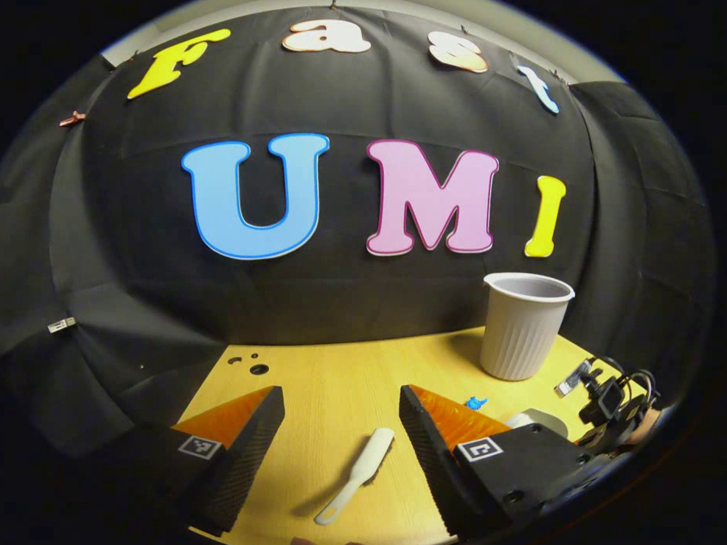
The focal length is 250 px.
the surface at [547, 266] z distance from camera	72 cm
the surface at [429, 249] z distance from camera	61 cm
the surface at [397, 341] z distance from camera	74 cm
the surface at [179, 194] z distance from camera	44 cm
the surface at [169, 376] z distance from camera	53 cm
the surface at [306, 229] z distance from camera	53 cm
